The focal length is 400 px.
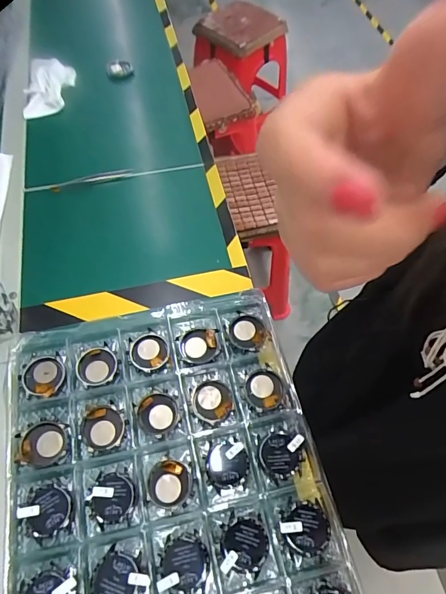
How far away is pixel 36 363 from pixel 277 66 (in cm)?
157.4

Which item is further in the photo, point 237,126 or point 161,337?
point 237,126

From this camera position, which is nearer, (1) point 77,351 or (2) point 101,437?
(2) point 101,437

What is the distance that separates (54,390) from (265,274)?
1045 mm

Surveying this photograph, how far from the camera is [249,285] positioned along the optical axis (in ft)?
1.78

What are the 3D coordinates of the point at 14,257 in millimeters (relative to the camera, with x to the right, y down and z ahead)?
(-340, -64, 660)

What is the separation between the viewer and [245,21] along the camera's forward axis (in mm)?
1486

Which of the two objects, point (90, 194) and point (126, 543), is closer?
point (126, 543)

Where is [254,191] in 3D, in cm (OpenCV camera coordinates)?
(8.2, -27.8, 106.4)

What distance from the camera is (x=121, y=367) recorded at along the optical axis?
45.4 centimetres

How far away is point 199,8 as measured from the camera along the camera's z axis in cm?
232.7

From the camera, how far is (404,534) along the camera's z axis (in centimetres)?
55.1

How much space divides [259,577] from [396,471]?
0.22 meters

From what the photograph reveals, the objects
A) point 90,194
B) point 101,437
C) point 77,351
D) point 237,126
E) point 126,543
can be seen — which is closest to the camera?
point 126,543

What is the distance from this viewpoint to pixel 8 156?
644mm

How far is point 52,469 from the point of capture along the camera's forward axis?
1.301ft

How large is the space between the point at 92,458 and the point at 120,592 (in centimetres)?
11.8

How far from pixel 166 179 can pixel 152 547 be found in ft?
1.68

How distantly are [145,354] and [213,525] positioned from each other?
0.19m

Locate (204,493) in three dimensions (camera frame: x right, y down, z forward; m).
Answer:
(-0.018, 0.193, 0.396)

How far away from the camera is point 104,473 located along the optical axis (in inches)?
16.03

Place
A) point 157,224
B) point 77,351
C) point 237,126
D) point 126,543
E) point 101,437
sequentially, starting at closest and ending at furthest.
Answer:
point 126,543
point 101,437
point 77,351
point 157,224
point 237,126

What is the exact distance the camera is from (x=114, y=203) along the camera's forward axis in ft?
2.21
